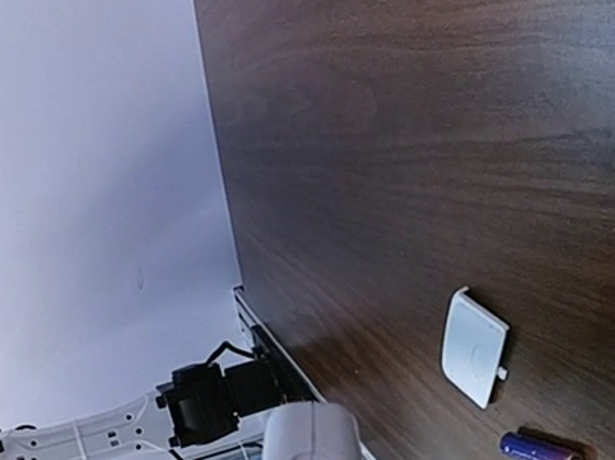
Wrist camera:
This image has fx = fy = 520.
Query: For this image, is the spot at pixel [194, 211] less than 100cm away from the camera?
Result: yes
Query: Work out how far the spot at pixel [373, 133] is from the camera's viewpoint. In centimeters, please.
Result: approximately 26.9cm
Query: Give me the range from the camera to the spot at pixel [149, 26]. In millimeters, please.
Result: approximately 641mm
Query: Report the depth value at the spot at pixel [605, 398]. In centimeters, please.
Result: approximately 15.0cm
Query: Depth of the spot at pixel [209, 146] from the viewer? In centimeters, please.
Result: approximately 70.2cm
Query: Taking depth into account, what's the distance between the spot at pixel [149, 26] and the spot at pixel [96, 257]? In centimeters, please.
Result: approximately 32.9cm
